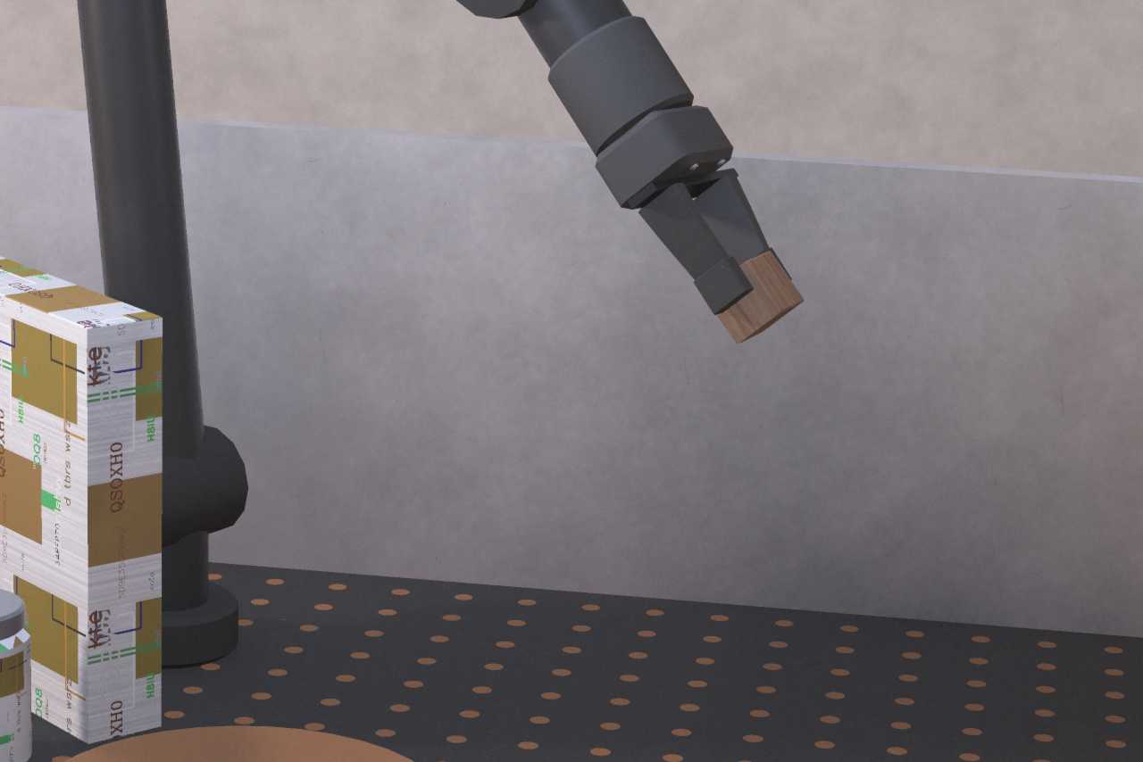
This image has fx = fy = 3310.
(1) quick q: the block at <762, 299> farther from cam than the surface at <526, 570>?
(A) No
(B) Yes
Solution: (A)
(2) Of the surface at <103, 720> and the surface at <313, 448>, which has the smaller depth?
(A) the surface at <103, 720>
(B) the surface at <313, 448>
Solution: (A)
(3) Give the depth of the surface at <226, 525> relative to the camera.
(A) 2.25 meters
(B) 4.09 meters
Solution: (A)
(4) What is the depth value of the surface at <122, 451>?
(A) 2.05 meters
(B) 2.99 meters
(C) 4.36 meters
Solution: (A)
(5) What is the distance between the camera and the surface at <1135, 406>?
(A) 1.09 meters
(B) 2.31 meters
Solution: (B)
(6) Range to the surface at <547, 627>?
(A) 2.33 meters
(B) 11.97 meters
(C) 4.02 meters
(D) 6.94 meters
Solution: (A)
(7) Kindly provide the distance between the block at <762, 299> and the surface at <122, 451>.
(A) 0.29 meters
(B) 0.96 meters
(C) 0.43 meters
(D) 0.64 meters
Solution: (C)
